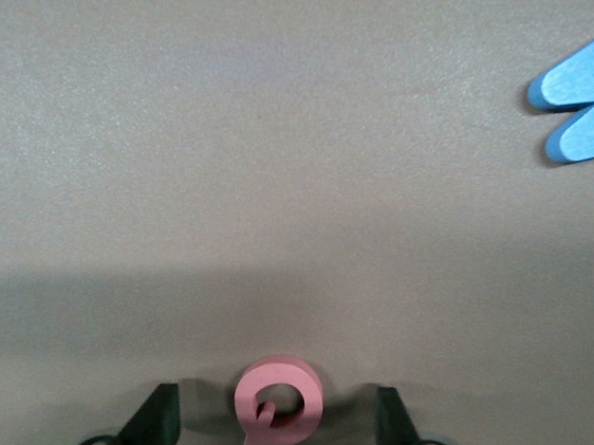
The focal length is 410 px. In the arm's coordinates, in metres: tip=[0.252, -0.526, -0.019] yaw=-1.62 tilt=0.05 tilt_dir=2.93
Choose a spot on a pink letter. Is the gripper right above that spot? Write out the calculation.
Pink letter: at (284, 432)
Spot straight below the gripper: (277, 413)
Gap right in the picture ≈ 0.003 m
Gap up in the picture ≈ 0.001 m
Picture right, in the arm's axes = (cos(yaw), sin(yaw)) = (cos(-1.62), sin(-1.62)) = (-0.049, -0.999)
Picture up, in the arm's axes = (-sin(yaw), cos(yaw)) = (0.999, -0.049)
Move = gap right × picture right + gap up × picture up = 0.003 × (-0.049, -0.999) + 0.001 × (0.999, -0.049) = (0.001, -0.003) m
New position = tip + move = (0.252, -0.526) + (0.001, -0.003) = (0.253, -0.529) m
Length of the move = √(0.001² + (-0.003)²) = 0.003 m
Lined up (within 0.02 m)? 0.003 < 0.02, so yes
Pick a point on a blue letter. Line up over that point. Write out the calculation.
Blue letter: at (573, 85)
Spot straight below the gripper: (277, 413)
Gap right in the picture ≈ 0.098 m
Gap up in the picture ≈ 0.119 m
Picture right, in the arm's axes = (cos(yaw), sin(yaw)) = (cos(-1.62), sin(-1.62)) = (-0.049, -0.999)
Picture up, in the arm's axes = (-sin(yaw), cos(yaw)) = (0.999, -0.049)
Move = gap right × picture right + gap up × picture up = 0.098 × (-0.049, -0.999) + 0.119 × (0.999, -0.049) = (0.114, -0.104) m
New position = tip + move = (0.252, -0.526) + (0.114, -0.104) = (0.366, -0.630) m
Length of the move = √(0.114² + (-0.104)²) = 0.154 m
Lined up before the move (within 0.02 m)? 0.154 ≥ 0.02, so no
